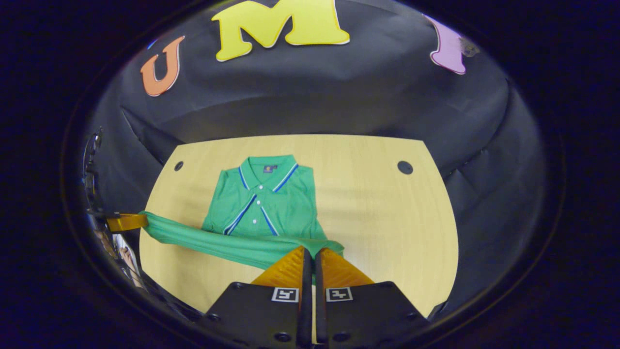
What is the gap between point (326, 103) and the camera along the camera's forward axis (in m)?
0.400

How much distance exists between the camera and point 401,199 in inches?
14.35

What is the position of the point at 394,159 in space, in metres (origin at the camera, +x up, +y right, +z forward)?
(0.070, 0.268, 0.451)

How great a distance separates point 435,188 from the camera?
1.227 feet

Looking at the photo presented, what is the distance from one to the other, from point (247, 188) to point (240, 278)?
271 millimetres

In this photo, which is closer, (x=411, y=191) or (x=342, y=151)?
(x=411, y=191)

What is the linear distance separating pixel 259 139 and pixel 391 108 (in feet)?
1.533

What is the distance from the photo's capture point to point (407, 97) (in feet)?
1.097

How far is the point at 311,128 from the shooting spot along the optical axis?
50.2 cm

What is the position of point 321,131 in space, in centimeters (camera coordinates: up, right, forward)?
(18.5, 3.4, 51.4)

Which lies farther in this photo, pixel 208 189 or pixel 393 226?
pixel 208 189

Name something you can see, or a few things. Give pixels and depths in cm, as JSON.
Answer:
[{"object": "shirt", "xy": [263, 201], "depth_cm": 38.0}]

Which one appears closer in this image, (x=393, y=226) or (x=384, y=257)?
(x=384, y=257)

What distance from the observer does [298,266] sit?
0.101 meters

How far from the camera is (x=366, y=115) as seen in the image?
1.403ft

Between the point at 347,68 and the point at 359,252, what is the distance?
1.638 ft

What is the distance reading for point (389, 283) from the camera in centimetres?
6.2

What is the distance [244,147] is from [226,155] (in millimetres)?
74
